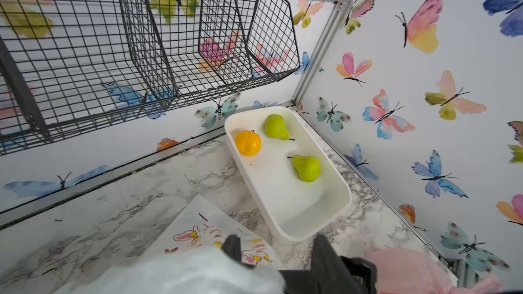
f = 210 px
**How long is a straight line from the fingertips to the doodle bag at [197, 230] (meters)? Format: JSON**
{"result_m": 0.405}

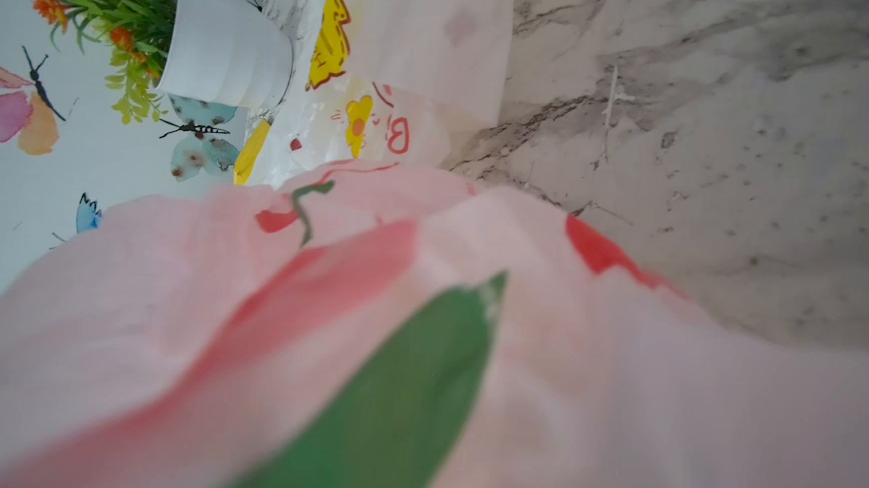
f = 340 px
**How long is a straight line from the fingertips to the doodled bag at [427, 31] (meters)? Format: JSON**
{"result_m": 0.156}

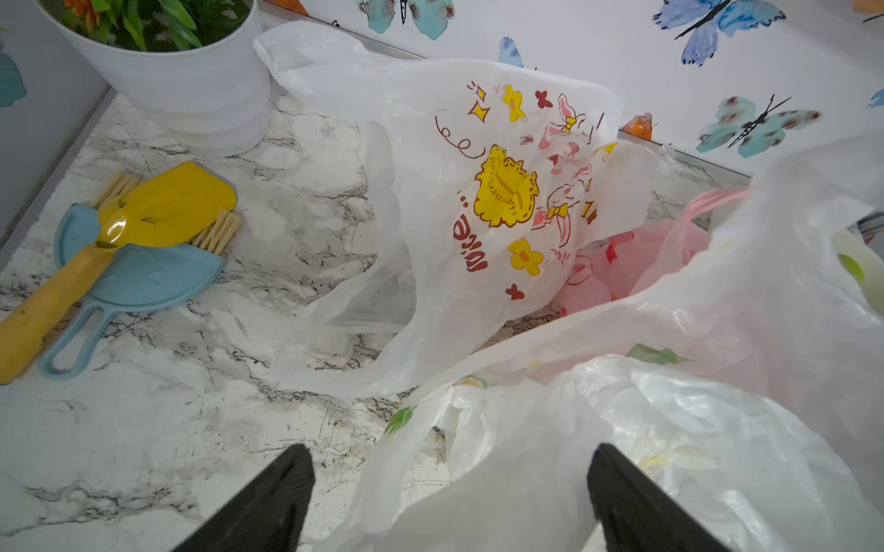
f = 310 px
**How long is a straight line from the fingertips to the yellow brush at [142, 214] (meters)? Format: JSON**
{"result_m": 0.322}

